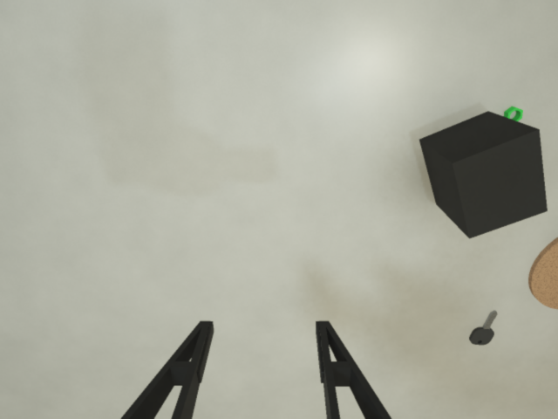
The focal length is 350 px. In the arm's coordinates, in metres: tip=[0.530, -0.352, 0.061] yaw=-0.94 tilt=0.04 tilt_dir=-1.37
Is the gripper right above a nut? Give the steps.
Nut: at (517, 115)
Going straight down, the gripper lands at: (267, 195)
Offset right in the image ≈ 0.172 m
Offset up in the image ≈ 0.056 m
Image right, in the arm's axes = (cos(yaw), sin(yaw)) = (cos(-0.94), sin(-0.94)) = (0.590, -0.808)
Image up, in the arm's axes = (-sin(yaw), cos(yaw)) = (0.808, 0.590)
Move = offset right * image right + offset up * image up = 0.172 * (0.590, -0.808) + 0.056 * (0.808, 0.590) = (0.147, -0.106) m
Target = tip + move = (0.530, -0.352) + (0.147, -0.106) = (0.677, -0.458) m
Length of the move = sqrt(0.147^2 + (-0.106)^2) = 0.181 m
Lined up (within 0.02 m)? 0.181 >= 0.02, so no
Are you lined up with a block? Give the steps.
Block: at (486, 172)
Going straight down, the gripper lands at: (267, 195)
Offset right in the image ≈ 0.129 m
Offset up in the image ≈ 0.034 m
Image right, in the arm's axes = (cos(yaw), sin(yaw)) = (cos(-0.94), sin(-0.94)) = (0.590, -0.808)
Image up, in the arm's axes = (-sin(yaw), cos(yaw)) = (0.808, 0.590)
Move = offset right * image right + offset up * image up = 0.129 * (0.590, -0.808) + 0.034 * (0.808, 0.590) = (0.104, -0.084) m
Target = tip + move = (0.530, -0.352) + (0.104, -0.084) = (0.634, -0.436) m
Length of the move = sqrt(0.104^2 + (-0.084)^2) = 0.134 m
Lined up (within 0.02 m)? 0.134 >= 0.02, so no
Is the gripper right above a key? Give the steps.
Key: at (483, 332)
Going straight down, the gripper lands at: (267, 195)
Offset right in the image ≈ 0.198 m
Offset up in the image ≈ -0.144 m
Image right, in the arm's axes = (cos(yaw), sin(yaw)) = (cos(-0.94), sin(-0.94)) = (0.590, -0.808)
Image up, in the arm's axes = (-sin(yaw), cos(yaw)) = (0.808, 0.590)
Move = offset right * image right + offset up * image up = 0.198 * (0.590, -0.808) + (-0.144) * (0.808, 0.590) = (0.000, -0.245) m
Target = tip + move = (0.530, -0.352) + (0.000, -0.245) = (0.530, -0.597) m
Length of the move = sqrt(0.000^2 + (-0.245)^2) = 0.245 m
Lined up (within 0.02 m)? 0.245 >= 0.02, so no
